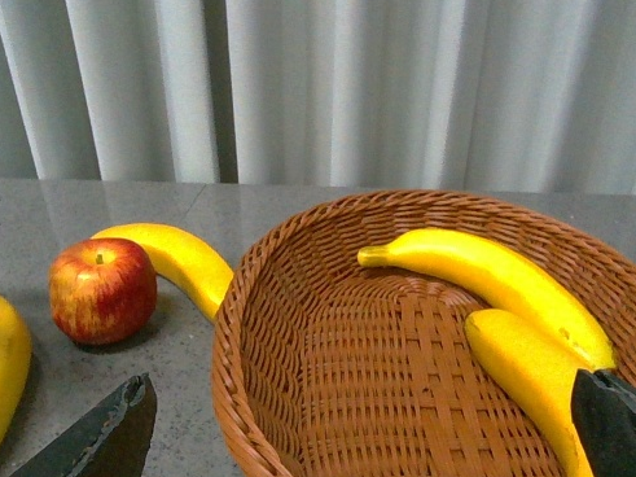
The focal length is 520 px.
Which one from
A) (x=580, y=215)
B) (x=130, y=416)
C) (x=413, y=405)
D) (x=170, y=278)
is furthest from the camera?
(x=580, y=215)

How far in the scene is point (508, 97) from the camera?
2.032ft

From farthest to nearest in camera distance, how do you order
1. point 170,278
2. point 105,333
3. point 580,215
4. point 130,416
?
1. point 580,215
2. point 170,278
3. point 105,333
4. point 130,416

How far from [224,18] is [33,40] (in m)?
0.220

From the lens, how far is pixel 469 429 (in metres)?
0.276

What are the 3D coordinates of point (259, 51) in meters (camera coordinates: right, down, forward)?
(-0.065, -0.208, 0.584)

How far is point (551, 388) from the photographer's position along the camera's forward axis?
0.844 feet

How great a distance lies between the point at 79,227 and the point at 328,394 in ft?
1.151

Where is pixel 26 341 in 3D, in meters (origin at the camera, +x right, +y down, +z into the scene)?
(-0.186, 0.066, 0.319)

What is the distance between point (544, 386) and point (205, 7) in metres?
0.508

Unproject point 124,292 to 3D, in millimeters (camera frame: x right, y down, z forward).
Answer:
(-127, 36, 336)

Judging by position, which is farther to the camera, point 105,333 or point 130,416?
point 105,333

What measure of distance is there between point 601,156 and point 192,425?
586 mm

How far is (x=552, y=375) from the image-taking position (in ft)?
0.865

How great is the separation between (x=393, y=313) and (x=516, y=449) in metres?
0.132

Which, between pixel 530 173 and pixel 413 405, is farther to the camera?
pixel 530 173

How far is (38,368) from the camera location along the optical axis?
32.9 centimetres

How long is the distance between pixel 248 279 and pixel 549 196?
1.491 feet

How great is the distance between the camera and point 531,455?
0.851 ft

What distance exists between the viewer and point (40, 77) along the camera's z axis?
1.970 feet

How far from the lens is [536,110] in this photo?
0.618 m

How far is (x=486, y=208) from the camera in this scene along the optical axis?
413 mm

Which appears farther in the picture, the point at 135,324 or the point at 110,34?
the point at 110,34
